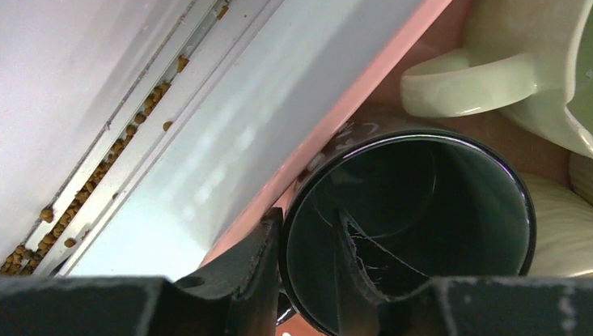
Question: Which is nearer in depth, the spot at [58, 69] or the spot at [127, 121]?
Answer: spot at [58, 69]

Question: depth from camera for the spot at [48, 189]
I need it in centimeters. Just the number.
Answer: 26.4

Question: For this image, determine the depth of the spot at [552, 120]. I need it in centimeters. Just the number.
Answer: 10.9

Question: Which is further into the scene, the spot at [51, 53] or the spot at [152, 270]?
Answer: spot at [152, 270]

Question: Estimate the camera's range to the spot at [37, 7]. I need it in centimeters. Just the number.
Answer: 12.3

